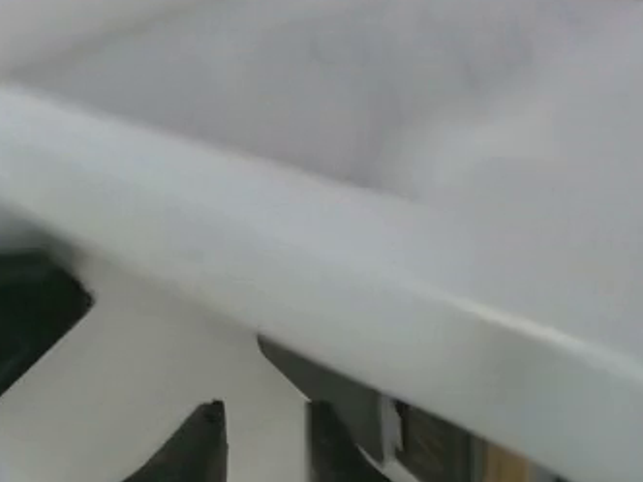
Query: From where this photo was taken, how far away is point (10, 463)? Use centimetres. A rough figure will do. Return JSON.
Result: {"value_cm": 16}
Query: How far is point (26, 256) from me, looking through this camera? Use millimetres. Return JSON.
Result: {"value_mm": 136}
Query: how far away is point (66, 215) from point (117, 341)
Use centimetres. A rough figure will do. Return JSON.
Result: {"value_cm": 9}
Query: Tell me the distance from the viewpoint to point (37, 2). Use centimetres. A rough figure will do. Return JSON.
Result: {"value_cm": 12}
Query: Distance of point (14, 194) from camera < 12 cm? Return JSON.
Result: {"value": true}
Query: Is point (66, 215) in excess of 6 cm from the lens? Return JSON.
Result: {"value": true}
